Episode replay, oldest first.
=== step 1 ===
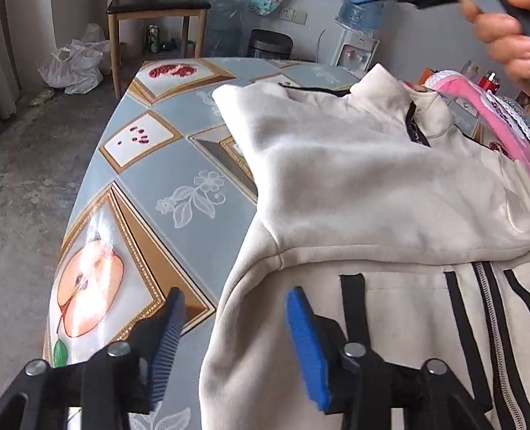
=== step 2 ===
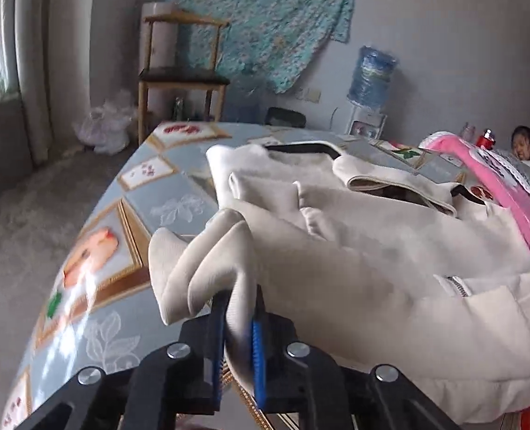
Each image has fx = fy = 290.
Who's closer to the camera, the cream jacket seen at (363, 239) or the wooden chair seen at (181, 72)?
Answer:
The cream jacket
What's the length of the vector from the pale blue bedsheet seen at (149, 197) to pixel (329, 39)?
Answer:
1.809 metres
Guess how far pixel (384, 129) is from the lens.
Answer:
1.902 metres
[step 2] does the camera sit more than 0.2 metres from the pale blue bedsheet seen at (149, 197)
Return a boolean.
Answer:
True
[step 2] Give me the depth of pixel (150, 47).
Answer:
1.186 metres
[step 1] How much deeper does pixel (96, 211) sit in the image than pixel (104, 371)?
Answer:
0.129 metres
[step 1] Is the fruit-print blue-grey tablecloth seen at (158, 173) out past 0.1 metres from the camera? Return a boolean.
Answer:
True
